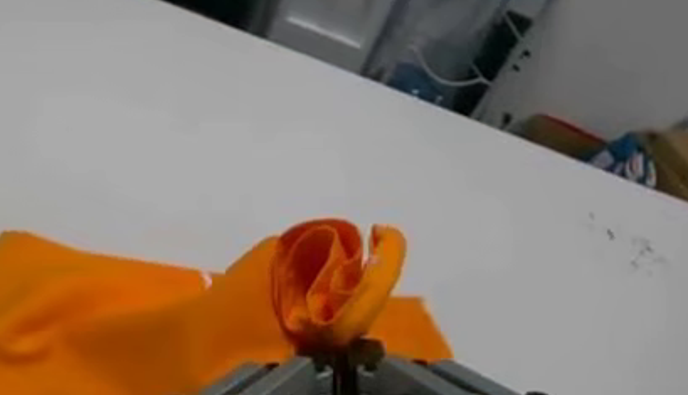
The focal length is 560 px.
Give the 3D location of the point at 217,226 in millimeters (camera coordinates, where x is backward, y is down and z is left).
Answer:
(-375, 20, 87)

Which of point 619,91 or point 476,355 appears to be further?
point 619,91

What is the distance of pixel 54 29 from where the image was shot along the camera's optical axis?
0.46 m

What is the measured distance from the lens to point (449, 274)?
1.476 feet

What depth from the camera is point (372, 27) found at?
1.61m

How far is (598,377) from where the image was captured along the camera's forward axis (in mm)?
435

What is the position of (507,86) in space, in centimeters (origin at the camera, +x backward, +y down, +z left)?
(-211.9, -40.9, -60.1)

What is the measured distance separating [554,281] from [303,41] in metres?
1.24

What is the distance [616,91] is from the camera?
215.8 cm

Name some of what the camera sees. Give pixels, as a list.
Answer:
- pinched fabric [337, 279]

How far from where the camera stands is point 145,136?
16.15 inches

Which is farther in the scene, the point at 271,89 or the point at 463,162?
the point at 463,162

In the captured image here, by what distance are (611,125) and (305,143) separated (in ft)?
6.80

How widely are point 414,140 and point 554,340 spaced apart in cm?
24.5

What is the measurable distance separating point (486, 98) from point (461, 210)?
1.34 metres

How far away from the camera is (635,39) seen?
2035 millimetres

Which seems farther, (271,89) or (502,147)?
(502,147)

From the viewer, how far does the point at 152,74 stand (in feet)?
1.55
